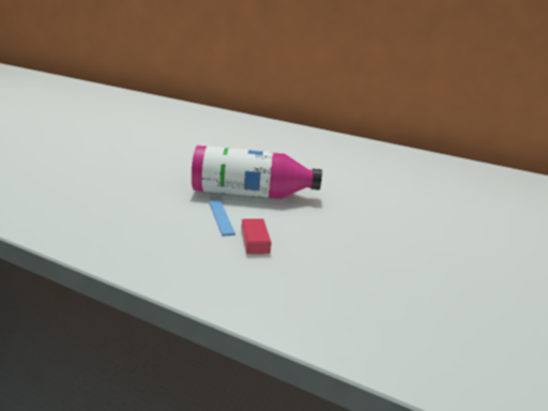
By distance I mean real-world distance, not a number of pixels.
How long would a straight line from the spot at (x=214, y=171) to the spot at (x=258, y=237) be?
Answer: 13.4 cm
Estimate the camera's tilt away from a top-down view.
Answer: 63 degrees
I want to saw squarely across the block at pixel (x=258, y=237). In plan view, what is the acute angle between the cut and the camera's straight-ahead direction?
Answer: 80 degrees
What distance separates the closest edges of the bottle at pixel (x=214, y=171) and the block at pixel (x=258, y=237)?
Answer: 6.8 cm
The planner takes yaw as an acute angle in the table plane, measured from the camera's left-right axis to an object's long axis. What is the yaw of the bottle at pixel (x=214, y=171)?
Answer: 2 degrees
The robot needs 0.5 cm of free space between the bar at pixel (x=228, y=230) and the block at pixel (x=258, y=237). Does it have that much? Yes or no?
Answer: Yes
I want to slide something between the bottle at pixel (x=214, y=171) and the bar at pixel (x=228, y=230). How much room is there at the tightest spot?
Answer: 1.5 cm
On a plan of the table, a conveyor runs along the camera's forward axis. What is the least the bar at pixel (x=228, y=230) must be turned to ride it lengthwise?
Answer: 20 degrees
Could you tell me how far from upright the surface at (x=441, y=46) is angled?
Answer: 0 degrees
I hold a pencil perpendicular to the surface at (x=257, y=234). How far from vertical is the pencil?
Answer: 0 degrees
